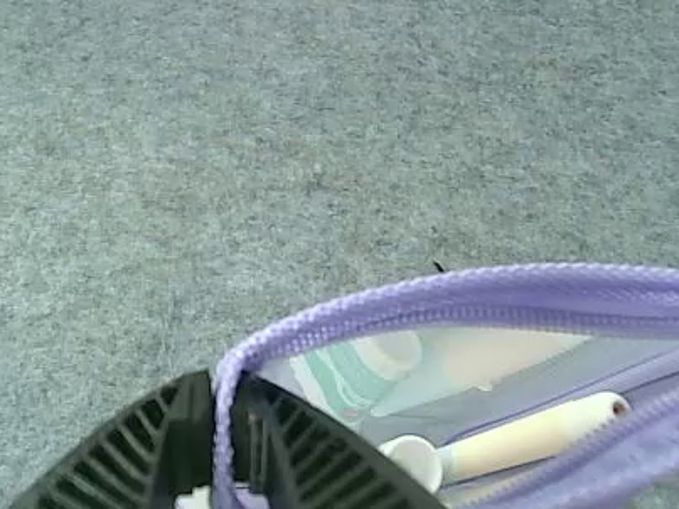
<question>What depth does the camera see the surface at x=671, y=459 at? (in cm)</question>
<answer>15.4cm</answer>
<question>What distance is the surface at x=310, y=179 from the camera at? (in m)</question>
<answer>0.395m</answer>
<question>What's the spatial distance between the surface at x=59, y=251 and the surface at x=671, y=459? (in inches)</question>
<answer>11.2in</answer>
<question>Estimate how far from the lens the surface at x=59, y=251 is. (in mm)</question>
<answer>356mm</answer>
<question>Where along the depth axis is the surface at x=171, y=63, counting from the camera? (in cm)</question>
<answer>42.0cm</answer>
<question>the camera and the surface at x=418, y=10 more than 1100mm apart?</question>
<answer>no</answer>
